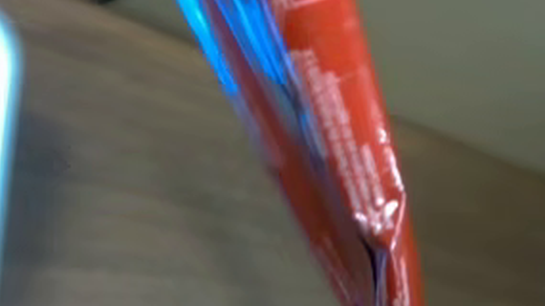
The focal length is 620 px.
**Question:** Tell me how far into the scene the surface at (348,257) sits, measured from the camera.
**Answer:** 84 mm

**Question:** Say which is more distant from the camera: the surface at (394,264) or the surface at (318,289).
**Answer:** The surface at (318,289)

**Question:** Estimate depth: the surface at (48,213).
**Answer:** 302 mm

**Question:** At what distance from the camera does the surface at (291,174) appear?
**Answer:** 86 mm

